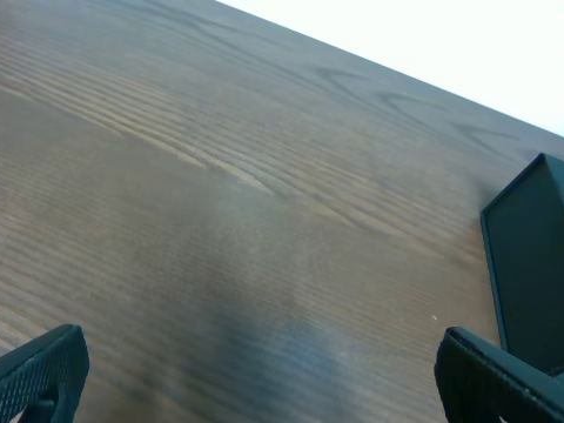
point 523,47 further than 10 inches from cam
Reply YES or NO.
YES
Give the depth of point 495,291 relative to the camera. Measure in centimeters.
Close to 32.2 centimeters.
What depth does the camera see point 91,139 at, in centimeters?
Maybe 30.2 centimeters.
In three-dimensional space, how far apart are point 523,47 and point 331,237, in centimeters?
Around 44.1 centimeters.
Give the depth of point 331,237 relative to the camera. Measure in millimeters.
Somewhere near 311 millimeters.
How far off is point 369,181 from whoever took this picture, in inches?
Close to 14.8 inches.
